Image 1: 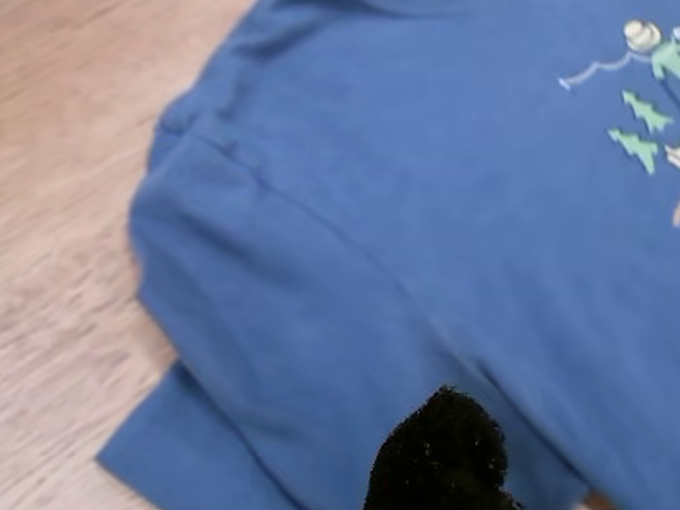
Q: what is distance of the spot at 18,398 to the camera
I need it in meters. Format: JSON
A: {"answer_m": 0.246}
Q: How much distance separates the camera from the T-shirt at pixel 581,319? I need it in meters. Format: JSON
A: {"answer_m": 0.258}
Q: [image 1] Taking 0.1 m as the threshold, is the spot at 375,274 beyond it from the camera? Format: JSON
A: {"answer": true}
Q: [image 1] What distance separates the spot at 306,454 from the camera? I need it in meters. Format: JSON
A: {"answer_m": 0.235}
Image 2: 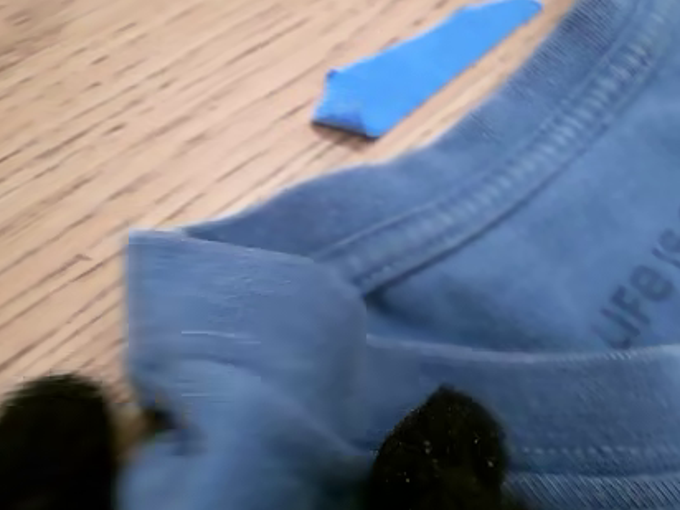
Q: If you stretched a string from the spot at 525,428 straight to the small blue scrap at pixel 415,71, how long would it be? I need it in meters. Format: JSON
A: {"answer_m": 0.081}
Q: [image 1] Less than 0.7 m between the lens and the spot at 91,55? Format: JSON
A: {"answer": true}
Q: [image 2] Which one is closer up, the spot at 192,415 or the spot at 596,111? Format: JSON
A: {"answer": "spot at 192,415"}
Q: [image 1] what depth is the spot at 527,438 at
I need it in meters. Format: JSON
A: {"answer_m": 0.239}
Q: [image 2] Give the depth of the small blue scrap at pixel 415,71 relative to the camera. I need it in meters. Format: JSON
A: {"answer_m": 0.129}
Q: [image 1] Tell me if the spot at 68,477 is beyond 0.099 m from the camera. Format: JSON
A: {"answer": true}
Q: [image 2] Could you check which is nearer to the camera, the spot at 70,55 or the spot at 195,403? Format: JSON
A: {"answer": "spot at 195,403"}
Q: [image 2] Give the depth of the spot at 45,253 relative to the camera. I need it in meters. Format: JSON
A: {"answer_m": 0.109}
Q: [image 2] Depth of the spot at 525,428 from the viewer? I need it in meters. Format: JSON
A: {"answer_m": 0.089}
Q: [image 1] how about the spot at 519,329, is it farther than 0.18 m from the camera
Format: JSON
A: {"answer": true}
